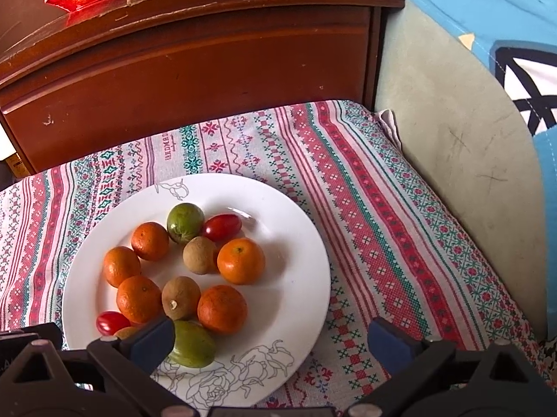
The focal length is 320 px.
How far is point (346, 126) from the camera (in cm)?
32.7
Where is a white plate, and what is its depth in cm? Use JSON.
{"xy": [288, 302], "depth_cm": 20.8}
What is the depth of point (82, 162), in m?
0.301
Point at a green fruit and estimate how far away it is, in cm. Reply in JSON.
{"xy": [195, 346], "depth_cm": 17.5}
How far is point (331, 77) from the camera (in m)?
0.317
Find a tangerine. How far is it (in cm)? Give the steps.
Position in the image: (240, 261)
Endpoints: (216, 261), (264, 261)
Apparent size = 264 − 216 = 48 px
Real size ≈ 3.2 cm
Depth = focal length × real size / apparent size = 320 × 3.2 / 48 = 21.3 cm
